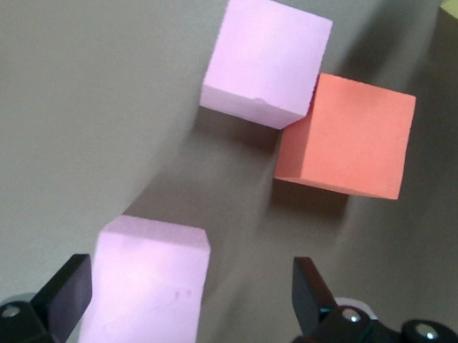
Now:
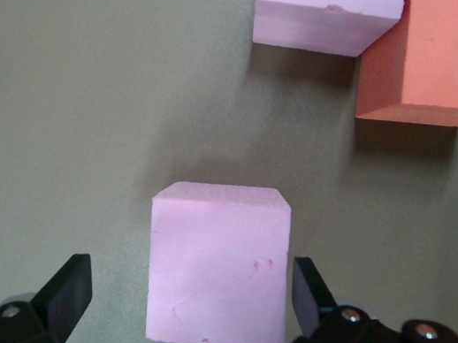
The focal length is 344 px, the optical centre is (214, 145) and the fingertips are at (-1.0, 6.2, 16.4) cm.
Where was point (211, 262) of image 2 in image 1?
[141, 288]
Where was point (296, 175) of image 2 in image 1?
[222, 219]
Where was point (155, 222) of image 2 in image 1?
[99, 251]
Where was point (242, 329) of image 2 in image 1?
out of view
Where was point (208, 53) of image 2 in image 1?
[161, 109]
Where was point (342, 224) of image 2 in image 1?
[254, 263]
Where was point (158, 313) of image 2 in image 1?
[90, 329]
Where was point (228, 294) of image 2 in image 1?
[152, 317]
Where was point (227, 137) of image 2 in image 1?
[169, 181]
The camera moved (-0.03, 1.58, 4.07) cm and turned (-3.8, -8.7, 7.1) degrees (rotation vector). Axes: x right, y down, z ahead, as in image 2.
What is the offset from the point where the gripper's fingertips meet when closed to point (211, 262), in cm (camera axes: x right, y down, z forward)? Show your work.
Match in image 1: (141, 288)
Lens distortion: small
Without the rotation = (141, 288) rotated by (3.8, 8.7, -7.1) degrees = (211, 264)
Shift in y = 264 - 262 = 2 px, too small to triangulate
Depth by eye ≈ 14.6 cm
Right of the camera = (x - centre x) × depth / focal length = (211 - 214) × 14.6 / 344 = -0.1 cm
Down from the camera = (y - centre y) × depth / focal length = (262 - 145) × 14.6 / 344 = 5.0 cm
Offset = (right, down, depth) - fingertips = (-0.1, 5.0, 14.6) - (-1.0, 6.2, 16.4) = (0.9, -1.2, -1.8) cm
Between the fingers? maybe
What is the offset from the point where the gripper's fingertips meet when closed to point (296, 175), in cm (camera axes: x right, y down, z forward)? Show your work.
Match in image 1: (222, 219)
Lens distortion: small
Without the rotation = (222, 219) rotated by (3.8, 8.7, -7.1) degrees = (282, 192)
Shift in y = 192 - 175 = 17 px
Pixels from centre = 192 - 145 = 47 px
Depth = (focal length × move down - pixels from centre × move ahead) / shift = (344 × 1.58 - 47 × 4.07) / 17 = (543.52 - 191.29) / 17 = 352.23 / 17 = 20.7 cm
Right of the camera = (x - centre x) × depth / focal length = (296 - 214) × 20.7 / 344 = 4.9 cm
Down from the camera = (y - centre y) × depth / focal length = (175 - 145) × 20.7 / 344 = 1.8 cm
Offset = (right, down, depth) - fingertips = (4.9, 1.8, 20.7) - (-1.0, 6.2, 16.4) = (5.9, -4.4, 4.3) cm
Between the fingers? no
